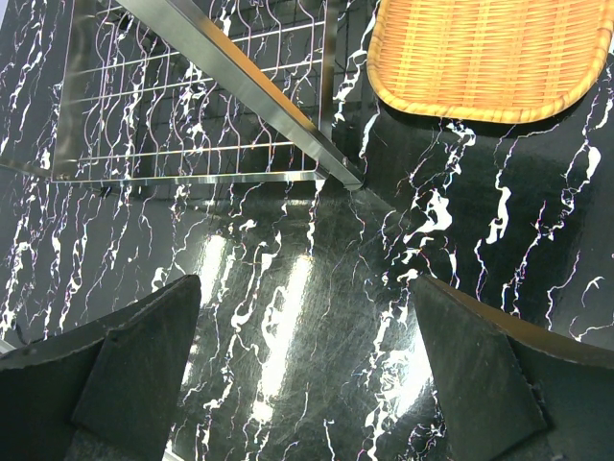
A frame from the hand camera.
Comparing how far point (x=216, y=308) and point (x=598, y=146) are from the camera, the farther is point (x=216, y=308).
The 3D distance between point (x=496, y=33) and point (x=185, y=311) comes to 37.1 cm.
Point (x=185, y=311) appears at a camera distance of 13.3 cm.
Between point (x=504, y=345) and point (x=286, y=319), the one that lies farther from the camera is point (x=286, y=319).
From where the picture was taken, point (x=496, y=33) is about 34.5 cm away.
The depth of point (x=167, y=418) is 11.6 cm.
